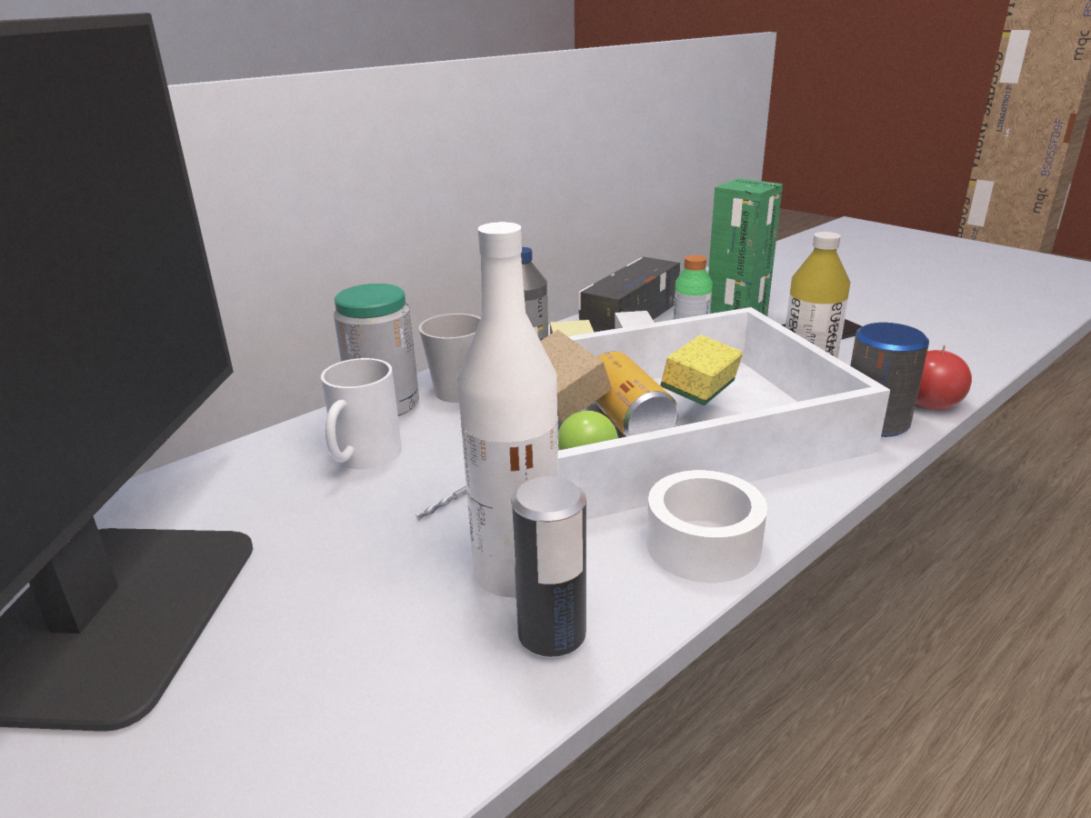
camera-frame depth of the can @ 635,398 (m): 0.834
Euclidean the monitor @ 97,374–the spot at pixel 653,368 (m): 0.623
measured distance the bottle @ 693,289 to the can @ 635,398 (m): 0.319
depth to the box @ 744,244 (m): 1.090
